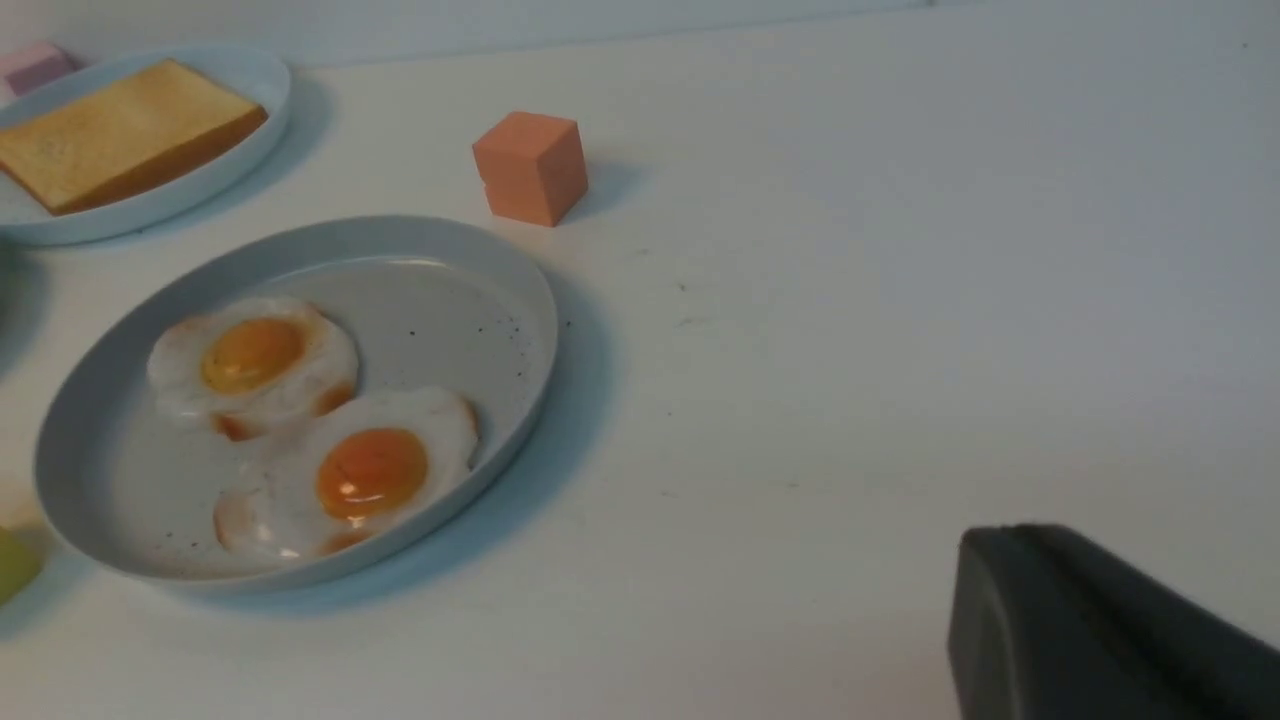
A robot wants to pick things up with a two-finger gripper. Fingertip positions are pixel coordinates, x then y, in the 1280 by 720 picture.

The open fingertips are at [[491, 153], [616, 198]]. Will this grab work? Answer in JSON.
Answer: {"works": true}

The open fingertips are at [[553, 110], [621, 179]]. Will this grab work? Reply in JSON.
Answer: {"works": false, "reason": "slips"}

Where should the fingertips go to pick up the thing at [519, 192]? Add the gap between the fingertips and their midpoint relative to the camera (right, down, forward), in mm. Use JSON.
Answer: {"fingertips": [[479, 187], [593, 190]], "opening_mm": 56, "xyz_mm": [-58, -88, 422]}

